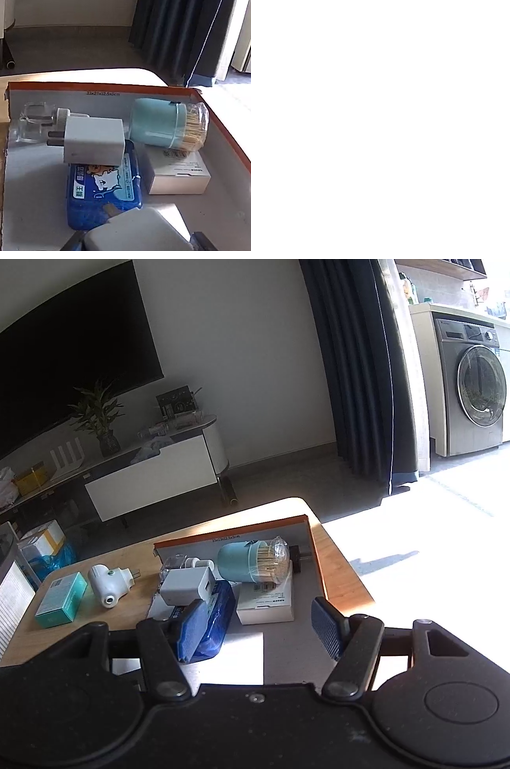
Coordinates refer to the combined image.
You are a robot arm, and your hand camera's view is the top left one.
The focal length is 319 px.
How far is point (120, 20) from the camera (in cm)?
165.5
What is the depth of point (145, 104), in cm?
28.7
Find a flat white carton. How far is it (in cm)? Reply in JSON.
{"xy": [178, 172], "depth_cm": 29.0}
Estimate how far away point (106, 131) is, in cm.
26.0
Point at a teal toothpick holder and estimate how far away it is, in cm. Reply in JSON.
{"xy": [167, 122], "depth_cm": 28.5}
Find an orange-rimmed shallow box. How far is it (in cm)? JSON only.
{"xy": [247, 166], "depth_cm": 29.0}
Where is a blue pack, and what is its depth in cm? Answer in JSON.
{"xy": [106, 191], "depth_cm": 24.5}
